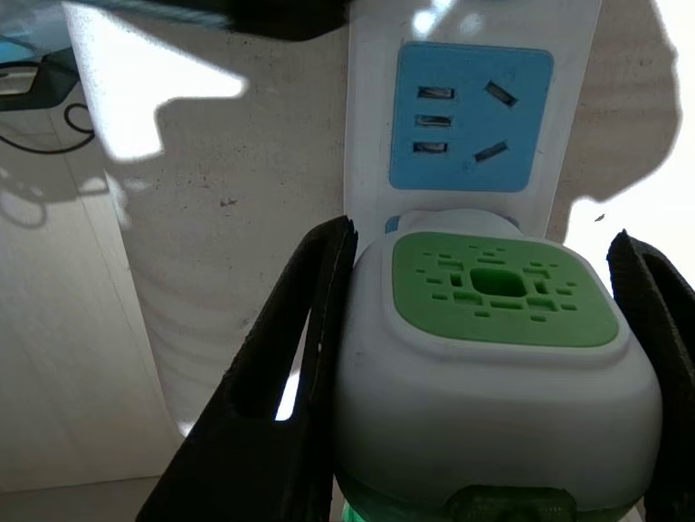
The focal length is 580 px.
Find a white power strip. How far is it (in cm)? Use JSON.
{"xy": [414, 7], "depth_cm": 13.5}
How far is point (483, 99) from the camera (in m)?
0.145
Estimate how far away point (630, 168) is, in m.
0.179
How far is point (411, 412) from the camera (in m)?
0.073
